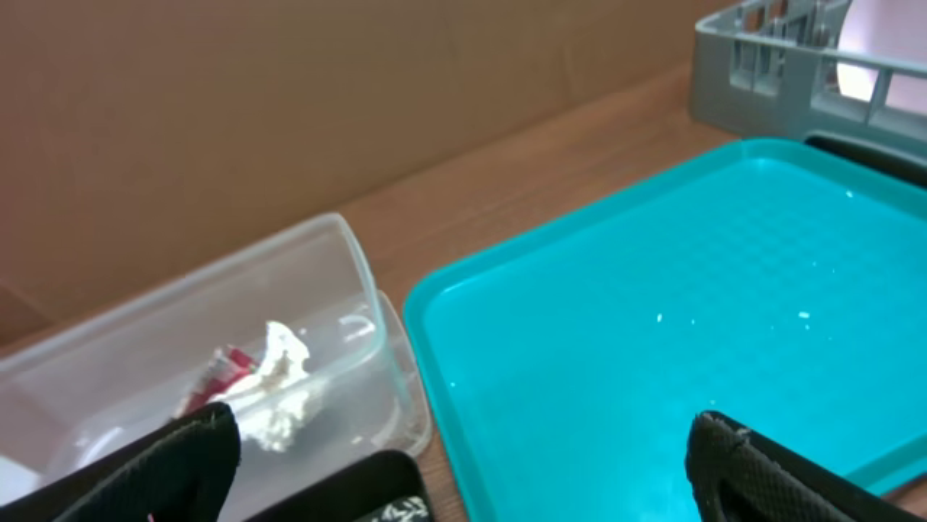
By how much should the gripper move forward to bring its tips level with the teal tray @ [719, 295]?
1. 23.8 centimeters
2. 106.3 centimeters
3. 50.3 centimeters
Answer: 1. 23.8 centimeters
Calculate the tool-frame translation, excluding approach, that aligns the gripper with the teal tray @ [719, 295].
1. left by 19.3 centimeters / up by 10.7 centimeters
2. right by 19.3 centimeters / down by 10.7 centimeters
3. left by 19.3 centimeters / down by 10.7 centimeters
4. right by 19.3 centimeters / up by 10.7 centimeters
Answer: 2. right by 19.3 centimeters / down by 10.7 centimeters
